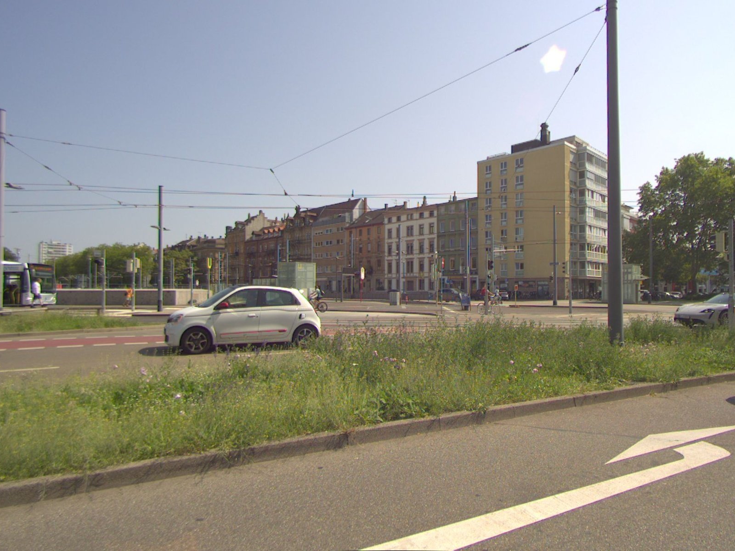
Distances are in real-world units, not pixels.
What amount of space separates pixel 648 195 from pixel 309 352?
247ft

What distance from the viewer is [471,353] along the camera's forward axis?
281 inches

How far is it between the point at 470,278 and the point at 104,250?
62.0 metres

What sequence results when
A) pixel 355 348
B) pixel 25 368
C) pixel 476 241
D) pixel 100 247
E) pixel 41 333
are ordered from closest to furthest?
pixel 355 348
pixel 25 368
pixel 41 333
pixel 100 247
pixel 476 241

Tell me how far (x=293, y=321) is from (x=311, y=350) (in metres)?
3.72

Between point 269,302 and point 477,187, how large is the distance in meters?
71.0

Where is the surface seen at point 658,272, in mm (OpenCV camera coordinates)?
(38754, -447, 57927)

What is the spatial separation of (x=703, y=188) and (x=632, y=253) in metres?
11.5

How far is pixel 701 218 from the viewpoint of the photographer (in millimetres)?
58589

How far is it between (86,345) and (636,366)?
37.0 ft

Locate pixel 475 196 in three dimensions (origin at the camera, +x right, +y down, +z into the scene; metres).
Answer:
(18.77, -13.23, 77.54)

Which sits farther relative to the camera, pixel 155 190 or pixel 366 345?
pixel 155 190

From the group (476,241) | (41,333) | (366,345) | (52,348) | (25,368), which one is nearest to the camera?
(366,345)

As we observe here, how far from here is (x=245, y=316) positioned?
1072 centimetres

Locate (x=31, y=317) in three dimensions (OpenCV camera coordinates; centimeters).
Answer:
(-1117, 137, 1585)

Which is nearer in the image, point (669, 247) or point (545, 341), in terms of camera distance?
point (545, 341)

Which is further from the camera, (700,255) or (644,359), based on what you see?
(700,255)

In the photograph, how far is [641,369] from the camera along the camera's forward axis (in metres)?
6.36

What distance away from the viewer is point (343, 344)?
754 cm

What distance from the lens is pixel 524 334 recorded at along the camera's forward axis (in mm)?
8329

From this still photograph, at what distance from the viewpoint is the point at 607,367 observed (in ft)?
21.2

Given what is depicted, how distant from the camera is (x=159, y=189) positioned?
90.1 ft

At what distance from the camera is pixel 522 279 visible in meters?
70.5
